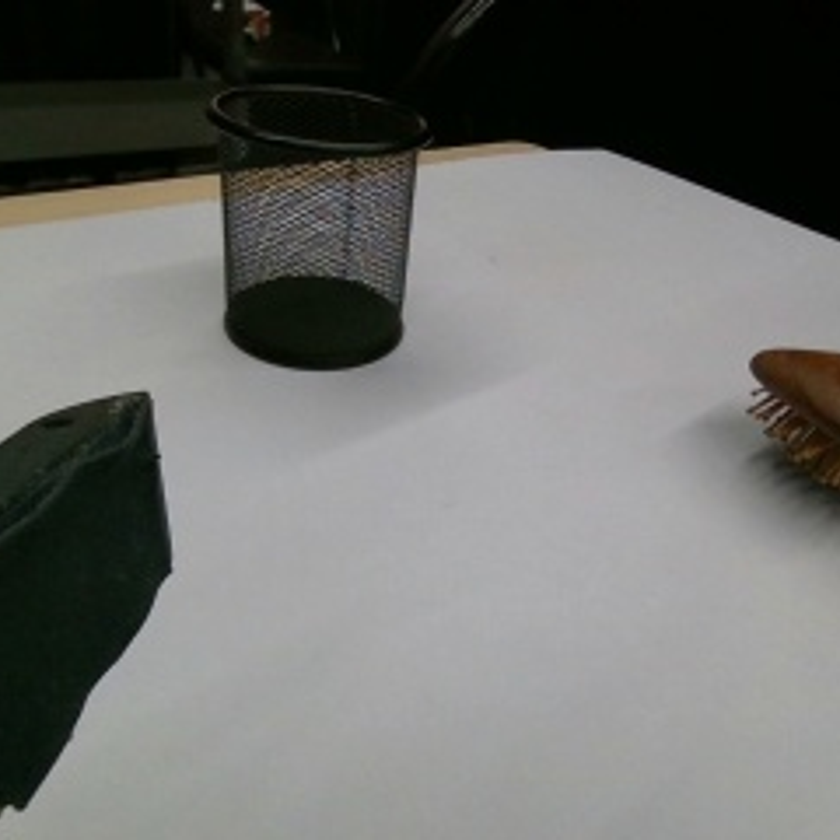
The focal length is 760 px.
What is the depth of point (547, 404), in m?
0.339
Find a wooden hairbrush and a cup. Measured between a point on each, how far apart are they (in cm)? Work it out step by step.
Wooden hairbrush: pixel (838, 411), depth: about 28.9 cm
Cup: pixel (320, 145), depth: about 27.3 cm
Gap in the image plane: about 21.6 cm
Depth gap = 28.9 - 27.3 = 1.6 cm
Total distance = sqrt(gap in the image plane^2 + depth gap^2) = sqrt(21.6^2 + 1.6^2) = 21.7 cm
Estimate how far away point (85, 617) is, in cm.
7.4
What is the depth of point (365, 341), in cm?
33.7
